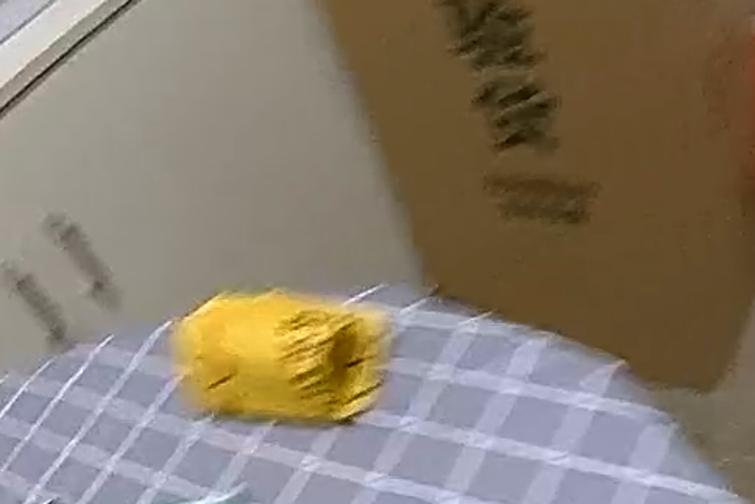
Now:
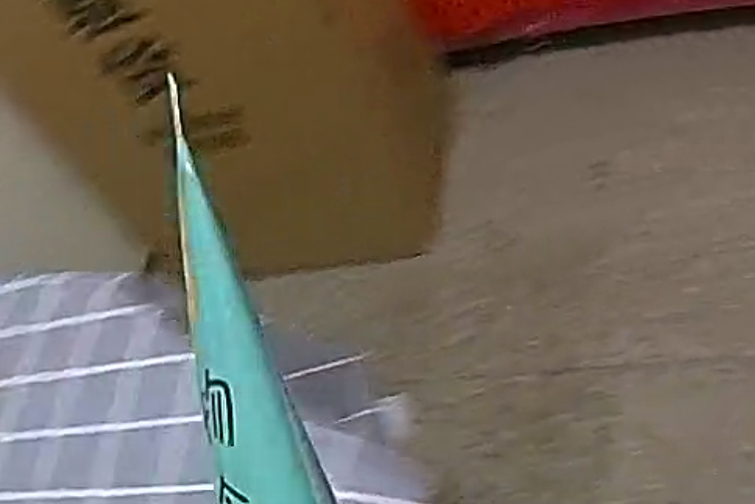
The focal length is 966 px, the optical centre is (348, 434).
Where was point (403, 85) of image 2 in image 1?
[745, 219]
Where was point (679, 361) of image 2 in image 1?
out of view
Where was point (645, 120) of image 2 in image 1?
out of view
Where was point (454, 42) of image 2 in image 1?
out of view
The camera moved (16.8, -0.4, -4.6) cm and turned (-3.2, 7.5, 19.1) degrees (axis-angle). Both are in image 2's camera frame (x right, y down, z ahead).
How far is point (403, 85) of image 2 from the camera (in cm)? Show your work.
In image 1: (745, 219)
Lens distortion: too large to triangulate
Depth ≈ 128.3 cm
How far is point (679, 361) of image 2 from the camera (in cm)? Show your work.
In image 1: out of view, so can't triangulate
Depth ≈ 111.2 cm
